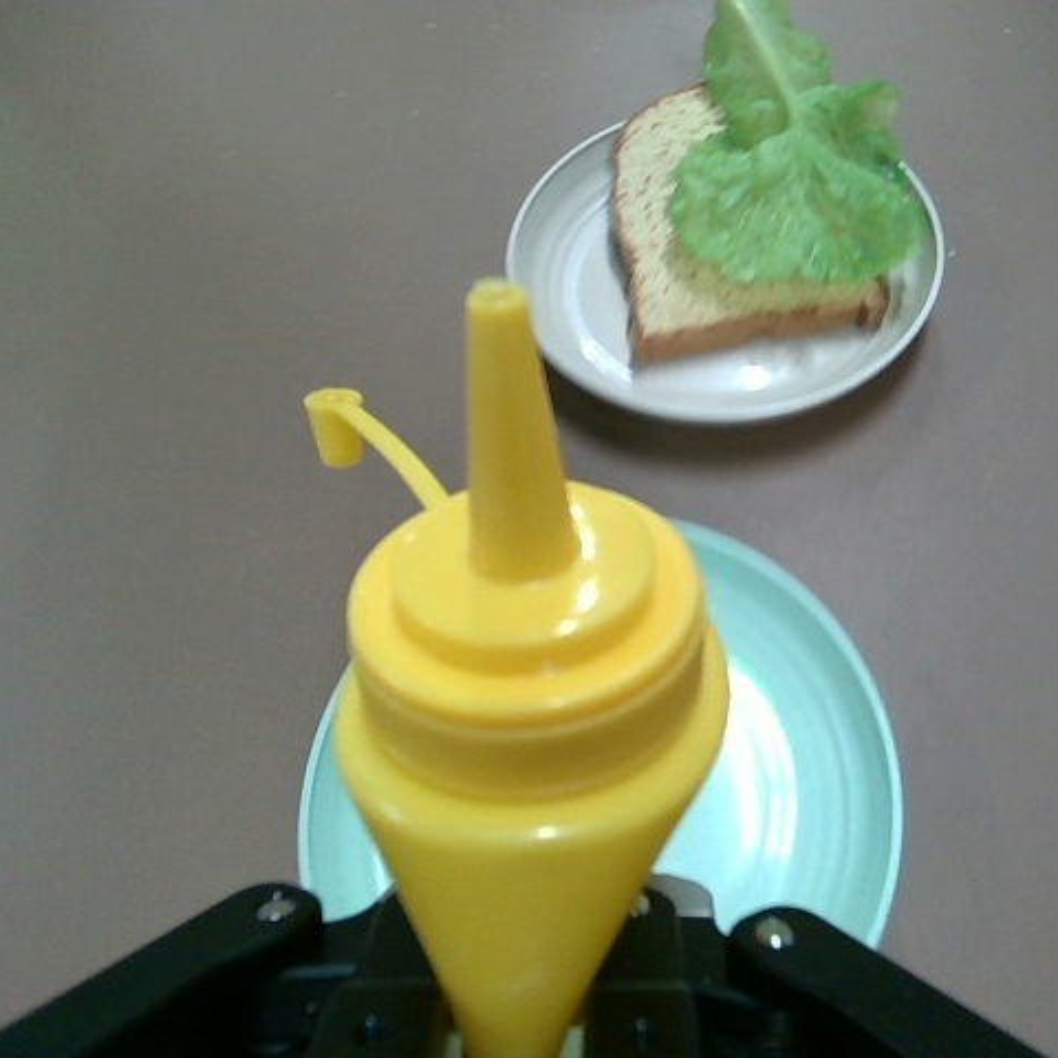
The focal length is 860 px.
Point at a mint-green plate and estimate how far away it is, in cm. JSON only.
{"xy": [794, 821], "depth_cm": 28.8}
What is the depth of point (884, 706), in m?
0.31
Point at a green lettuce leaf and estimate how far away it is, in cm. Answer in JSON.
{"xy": [799, 192], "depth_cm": 37.0}
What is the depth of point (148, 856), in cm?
30.7
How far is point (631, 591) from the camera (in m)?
0.10
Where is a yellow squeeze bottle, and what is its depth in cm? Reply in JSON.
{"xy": [534, 704], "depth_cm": 9.3}
